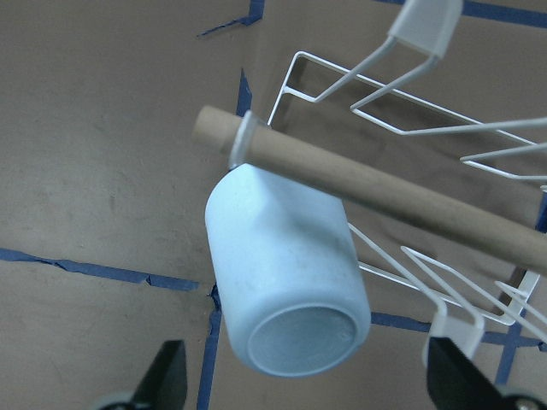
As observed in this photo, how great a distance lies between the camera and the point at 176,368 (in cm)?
13.1

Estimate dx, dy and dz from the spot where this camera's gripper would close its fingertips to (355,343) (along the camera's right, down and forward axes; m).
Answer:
(0.021, -0.003, 0.001)

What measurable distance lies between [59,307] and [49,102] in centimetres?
16.6

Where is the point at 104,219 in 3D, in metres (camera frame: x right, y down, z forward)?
(-0.138, 0.013, 0.314)

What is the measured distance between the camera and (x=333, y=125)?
29.4cm

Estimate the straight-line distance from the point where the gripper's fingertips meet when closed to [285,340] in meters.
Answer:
0.012

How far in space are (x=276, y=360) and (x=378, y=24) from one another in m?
0.238

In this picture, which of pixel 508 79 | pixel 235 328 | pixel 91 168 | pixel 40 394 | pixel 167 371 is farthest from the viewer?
pixel 40 394

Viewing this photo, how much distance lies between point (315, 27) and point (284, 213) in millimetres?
176

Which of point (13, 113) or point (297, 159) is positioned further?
point (13, 113)

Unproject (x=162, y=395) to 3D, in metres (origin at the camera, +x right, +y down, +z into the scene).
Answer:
(-0.034, 0.057, 0.117)

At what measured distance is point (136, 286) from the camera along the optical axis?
322 mm

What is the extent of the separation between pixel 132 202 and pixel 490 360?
0.314 meters

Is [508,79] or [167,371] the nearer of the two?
[167,371]

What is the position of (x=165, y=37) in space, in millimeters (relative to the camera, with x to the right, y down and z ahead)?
(-83, -121, 289)

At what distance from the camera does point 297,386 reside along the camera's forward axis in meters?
0.330

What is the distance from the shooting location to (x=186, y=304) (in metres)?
0.322

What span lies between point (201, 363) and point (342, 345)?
0.681ft

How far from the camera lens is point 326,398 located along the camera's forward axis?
331 mm

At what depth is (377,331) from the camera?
319 mm

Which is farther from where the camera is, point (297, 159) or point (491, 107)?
point (491, 107)

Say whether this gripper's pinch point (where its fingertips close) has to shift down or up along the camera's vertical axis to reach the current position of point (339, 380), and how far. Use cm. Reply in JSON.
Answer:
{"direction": "down", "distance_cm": 8.8}

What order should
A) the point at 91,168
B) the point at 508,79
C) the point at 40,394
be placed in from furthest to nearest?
the point at 40,394
the point at 91,168
the point at 508,79

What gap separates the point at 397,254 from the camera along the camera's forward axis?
307 mm

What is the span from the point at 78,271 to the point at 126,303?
4.7cm

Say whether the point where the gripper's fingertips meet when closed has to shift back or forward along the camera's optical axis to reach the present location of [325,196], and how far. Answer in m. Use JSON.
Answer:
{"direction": "forward", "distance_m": 0.022}

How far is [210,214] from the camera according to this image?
0.198 m
